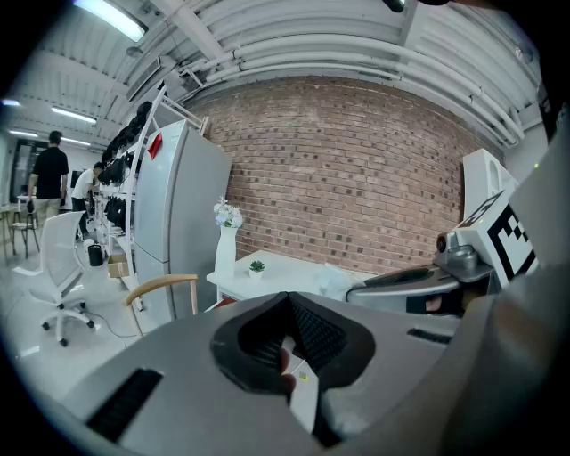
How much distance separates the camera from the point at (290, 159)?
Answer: around 1.040 meters
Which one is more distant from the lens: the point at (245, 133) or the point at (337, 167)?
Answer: the point at (245, 133)
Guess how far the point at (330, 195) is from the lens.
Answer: around 0.983 meters
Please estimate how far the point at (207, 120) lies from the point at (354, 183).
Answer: around 1.682 meters
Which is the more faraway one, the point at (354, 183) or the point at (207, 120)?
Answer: the point at (207, 120)
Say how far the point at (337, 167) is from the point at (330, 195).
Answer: around 0.228 meters
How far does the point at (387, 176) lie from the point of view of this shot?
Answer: around 0.873 meters
